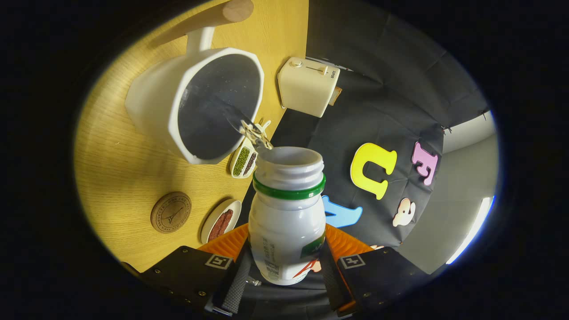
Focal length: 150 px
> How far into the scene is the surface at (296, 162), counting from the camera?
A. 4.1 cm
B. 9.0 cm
B
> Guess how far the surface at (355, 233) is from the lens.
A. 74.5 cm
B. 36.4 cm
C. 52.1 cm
A
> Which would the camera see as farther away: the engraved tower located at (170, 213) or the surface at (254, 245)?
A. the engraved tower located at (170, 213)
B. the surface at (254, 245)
A
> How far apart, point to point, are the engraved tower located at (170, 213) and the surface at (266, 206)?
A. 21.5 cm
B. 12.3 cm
A
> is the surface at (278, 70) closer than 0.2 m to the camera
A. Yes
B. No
B
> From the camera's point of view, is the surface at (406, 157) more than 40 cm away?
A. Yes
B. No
A
